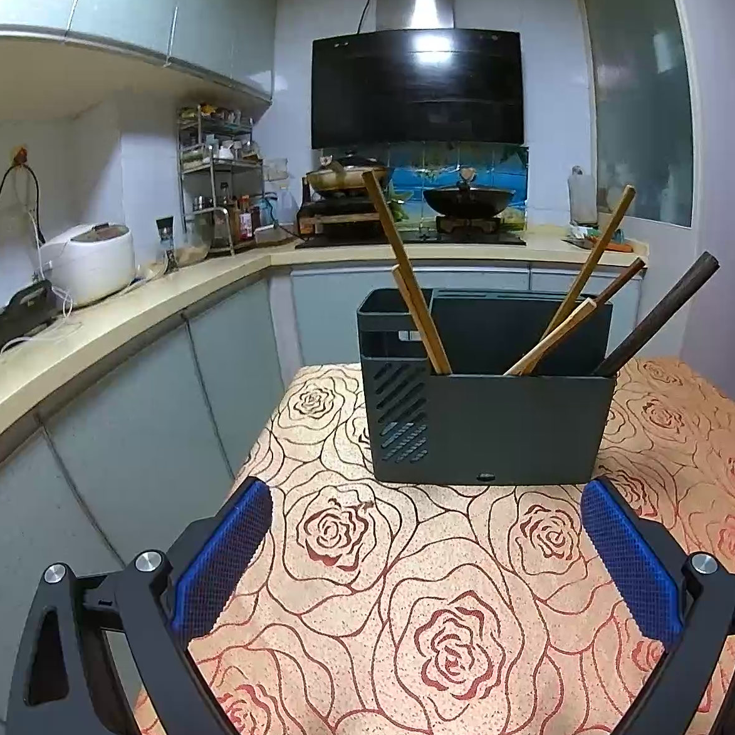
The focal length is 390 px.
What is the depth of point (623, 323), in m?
1.13
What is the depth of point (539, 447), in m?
0.32
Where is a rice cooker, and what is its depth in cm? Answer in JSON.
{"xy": [109, 257], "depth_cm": 71.4}
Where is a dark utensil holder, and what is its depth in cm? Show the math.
Location: (471, 427)
Opposite edges: (364, 386), (615, 386)
Apparent size = 615 - 364 = 251 px
Actual size ≈ 20.5 cm
Depth = focal length · actual size / apparent size = 390 · 20.5 / 251 = 31.9 cm
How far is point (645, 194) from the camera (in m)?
1.00
